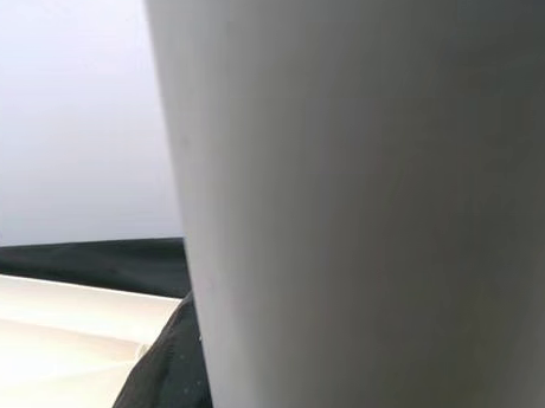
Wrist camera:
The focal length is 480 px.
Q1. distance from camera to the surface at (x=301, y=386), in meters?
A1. 0.055

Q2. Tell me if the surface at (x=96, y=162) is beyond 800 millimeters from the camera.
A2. no

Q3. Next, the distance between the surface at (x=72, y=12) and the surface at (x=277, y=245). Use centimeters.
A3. 47.9

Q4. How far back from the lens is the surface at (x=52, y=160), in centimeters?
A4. 50.3

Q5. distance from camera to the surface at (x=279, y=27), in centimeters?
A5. 4.2

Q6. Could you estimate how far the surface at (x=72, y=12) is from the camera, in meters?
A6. 0.456

